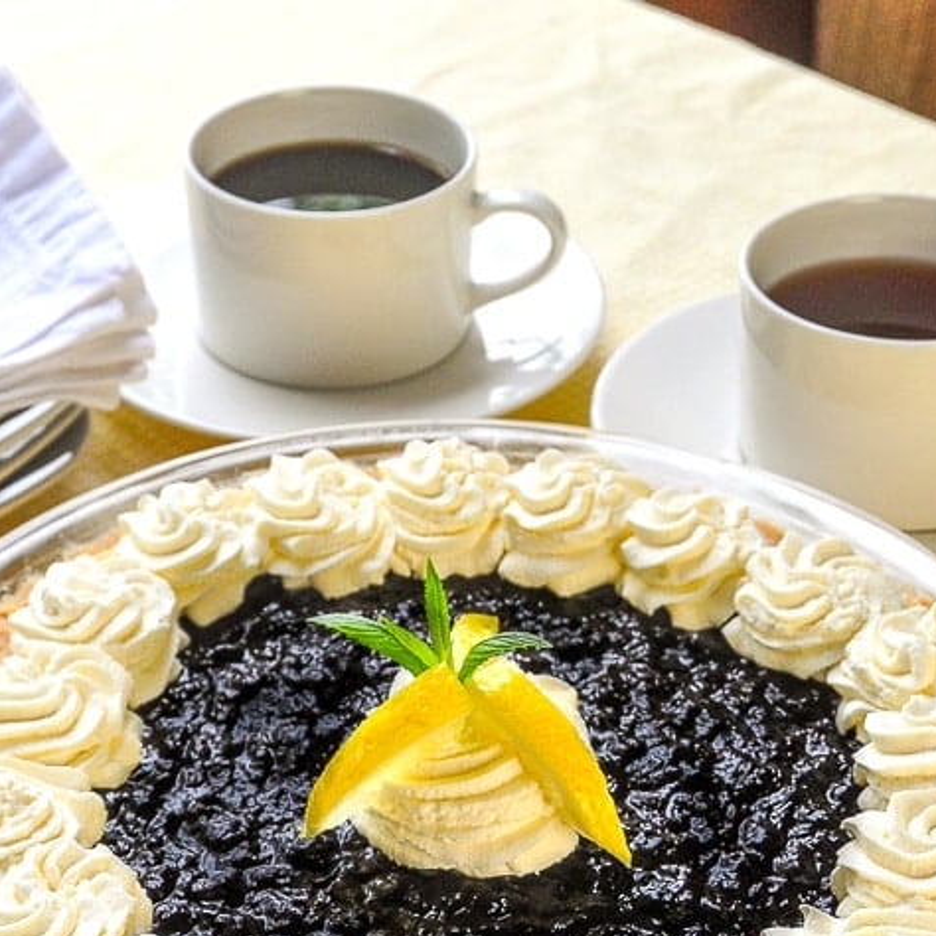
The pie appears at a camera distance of 59.1 cm.
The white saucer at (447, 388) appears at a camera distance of 76.1 cm.
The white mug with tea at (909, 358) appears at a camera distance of 67.5 cm.
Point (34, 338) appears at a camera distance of 69.8 cm.
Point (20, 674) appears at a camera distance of 63.0 cm.
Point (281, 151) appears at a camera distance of 76.7 cm.
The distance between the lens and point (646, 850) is 59.4 cm.
